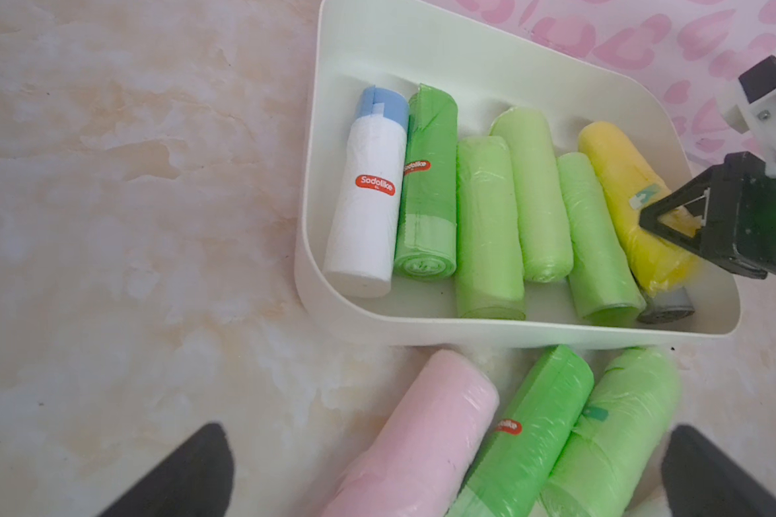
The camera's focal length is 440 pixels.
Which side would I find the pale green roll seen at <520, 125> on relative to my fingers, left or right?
Right
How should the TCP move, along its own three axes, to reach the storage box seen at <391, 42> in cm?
Left by 4.8cm, up by 2.5cm, forward by 34.4cm
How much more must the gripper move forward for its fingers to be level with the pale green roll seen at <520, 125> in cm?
Around 31.5cm
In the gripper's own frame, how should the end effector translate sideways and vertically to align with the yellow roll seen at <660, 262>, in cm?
Right by 17.0cm, down by 11.4cm
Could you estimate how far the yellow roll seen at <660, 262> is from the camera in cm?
Around 35.0cm
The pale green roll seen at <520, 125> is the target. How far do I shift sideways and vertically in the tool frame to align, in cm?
Right by 6.5cm, down by 3.7cm
